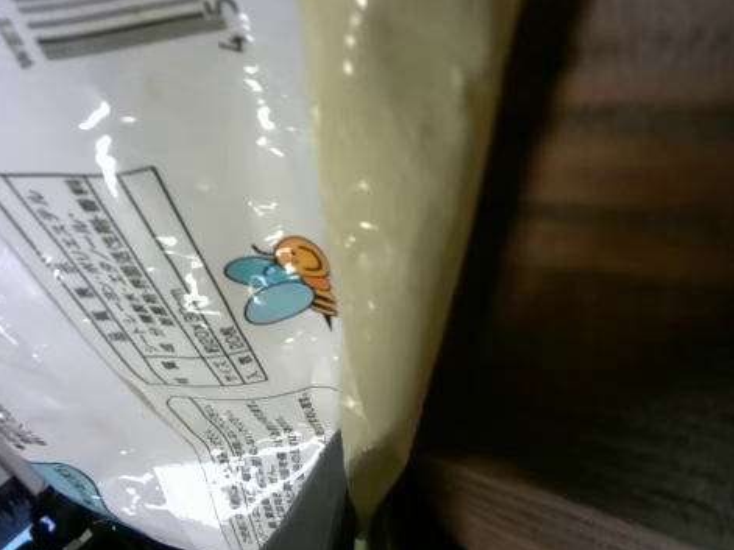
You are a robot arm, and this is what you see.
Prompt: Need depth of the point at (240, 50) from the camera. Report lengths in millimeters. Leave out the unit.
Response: 75

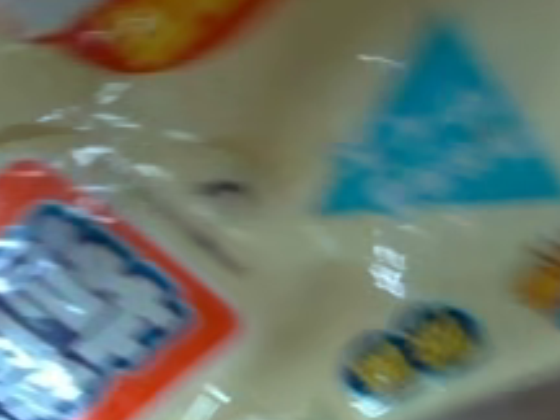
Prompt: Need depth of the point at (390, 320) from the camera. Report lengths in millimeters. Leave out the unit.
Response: 118

